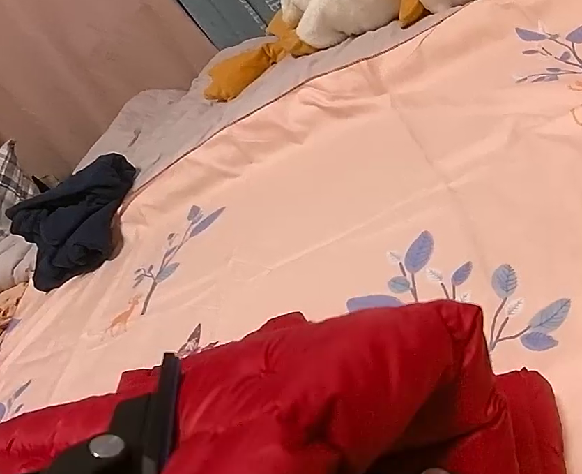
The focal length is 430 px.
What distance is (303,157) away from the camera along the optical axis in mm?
596

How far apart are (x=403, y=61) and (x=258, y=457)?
597 millimetres

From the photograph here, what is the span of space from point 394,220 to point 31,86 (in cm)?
158.0

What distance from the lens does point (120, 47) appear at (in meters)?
1.306

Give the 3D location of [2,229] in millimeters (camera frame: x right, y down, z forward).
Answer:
(-916, -34, 1155)

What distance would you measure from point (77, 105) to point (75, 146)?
0.607 feet

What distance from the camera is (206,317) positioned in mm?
437

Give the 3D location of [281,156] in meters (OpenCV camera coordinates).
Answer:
(-0.012, -0.120, 0.641)

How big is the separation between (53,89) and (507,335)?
1.669 m

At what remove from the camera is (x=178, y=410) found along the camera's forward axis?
0.085 m

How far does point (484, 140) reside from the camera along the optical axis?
0.381 metres

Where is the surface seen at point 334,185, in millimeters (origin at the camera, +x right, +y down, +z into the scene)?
(51, -59, 493)

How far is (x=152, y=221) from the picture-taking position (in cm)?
75.5

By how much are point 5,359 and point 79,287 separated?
0.219m

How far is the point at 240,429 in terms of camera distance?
69 mm

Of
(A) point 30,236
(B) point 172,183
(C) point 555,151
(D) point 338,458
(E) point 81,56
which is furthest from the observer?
(E) point 81,56

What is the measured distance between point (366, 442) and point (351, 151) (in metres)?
0.479

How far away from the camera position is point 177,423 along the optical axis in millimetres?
81

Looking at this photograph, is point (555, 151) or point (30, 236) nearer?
point (555, 151)

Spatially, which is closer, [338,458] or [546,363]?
[338,458]

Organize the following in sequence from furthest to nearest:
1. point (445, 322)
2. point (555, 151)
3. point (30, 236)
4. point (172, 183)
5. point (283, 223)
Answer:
point (30, 236)
point (172, 183)
point (283, 223)
point (555, 151)
point (445, 322)

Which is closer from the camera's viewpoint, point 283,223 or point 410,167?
point 410,167

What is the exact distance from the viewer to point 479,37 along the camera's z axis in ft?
1.696
